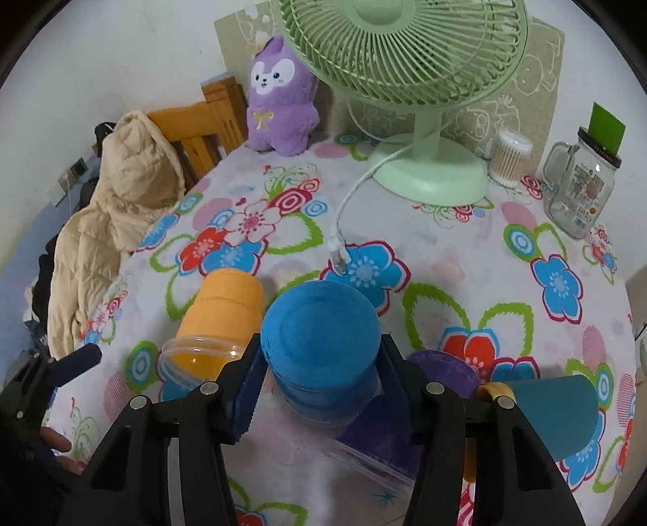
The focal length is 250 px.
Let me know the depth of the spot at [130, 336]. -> 214 mm
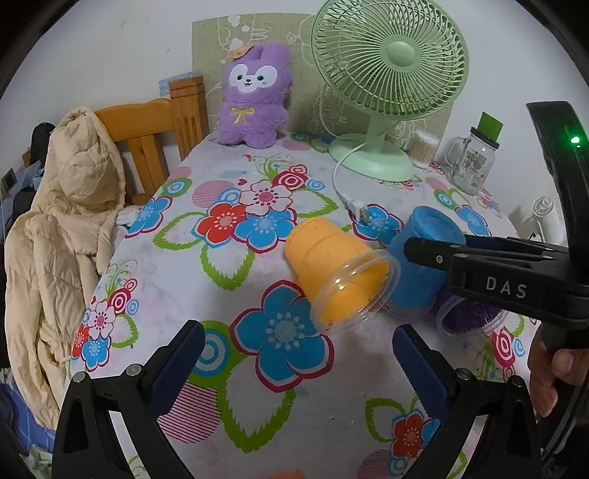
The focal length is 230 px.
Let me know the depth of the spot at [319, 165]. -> 359 mm
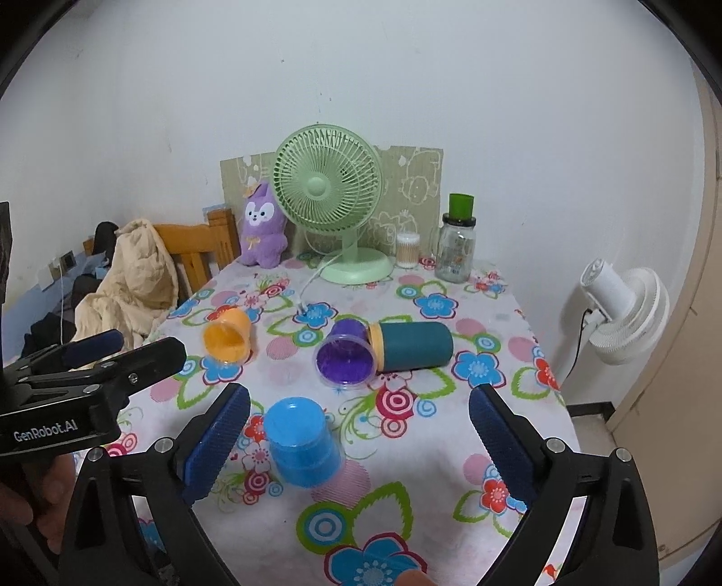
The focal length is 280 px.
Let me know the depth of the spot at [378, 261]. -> 627 mm
